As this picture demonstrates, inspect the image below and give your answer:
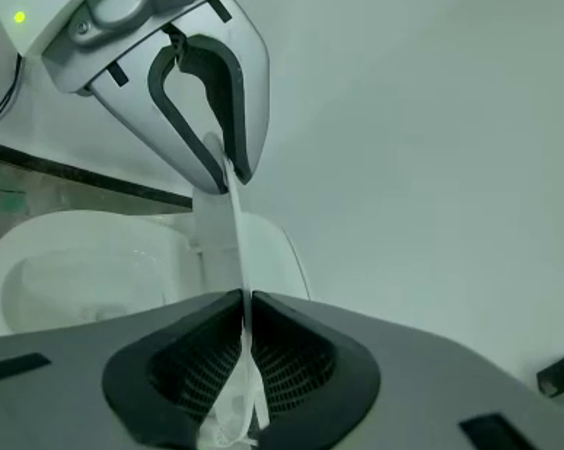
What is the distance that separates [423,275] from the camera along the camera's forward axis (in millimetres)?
547

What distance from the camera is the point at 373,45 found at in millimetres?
553

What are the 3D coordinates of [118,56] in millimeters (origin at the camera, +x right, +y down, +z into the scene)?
(-78, -80, 69)

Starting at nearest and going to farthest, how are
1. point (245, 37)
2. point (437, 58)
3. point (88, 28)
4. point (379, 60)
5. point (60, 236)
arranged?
point (88, 28) → point (245, 37) → point (60, 236) → point (437, 58) → point (379, 60)

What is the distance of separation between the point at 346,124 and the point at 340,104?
0.086m

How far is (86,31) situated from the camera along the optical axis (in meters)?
0.052

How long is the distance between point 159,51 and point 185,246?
428 millimetres

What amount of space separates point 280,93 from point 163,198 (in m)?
0.680

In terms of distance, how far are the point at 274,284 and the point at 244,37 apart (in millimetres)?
422

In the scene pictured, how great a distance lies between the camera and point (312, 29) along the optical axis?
1.525 feet

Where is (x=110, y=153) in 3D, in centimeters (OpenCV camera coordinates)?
(-61.2, -23.8, 61.7)

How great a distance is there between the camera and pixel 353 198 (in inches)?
26.74

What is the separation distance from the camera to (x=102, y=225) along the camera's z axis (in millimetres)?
356

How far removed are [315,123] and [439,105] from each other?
1.373 ft

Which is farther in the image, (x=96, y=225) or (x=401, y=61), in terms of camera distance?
(x=401, y=61)

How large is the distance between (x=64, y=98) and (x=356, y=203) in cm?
93.1

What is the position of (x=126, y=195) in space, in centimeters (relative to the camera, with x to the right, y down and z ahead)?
(-65.7, -10.5, 79.1)

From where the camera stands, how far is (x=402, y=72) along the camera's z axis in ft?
1.893

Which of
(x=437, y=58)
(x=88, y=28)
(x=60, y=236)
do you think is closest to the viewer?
(x=88, y=28)

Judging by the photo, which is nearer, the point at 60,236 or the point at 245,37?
the point at 245,37

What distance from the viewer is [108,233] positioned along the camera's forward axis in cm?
36.3

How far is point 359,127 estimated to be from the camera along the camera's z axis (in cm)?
67.0

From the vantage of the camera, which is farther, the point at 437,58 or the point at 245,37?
the point at 437,58
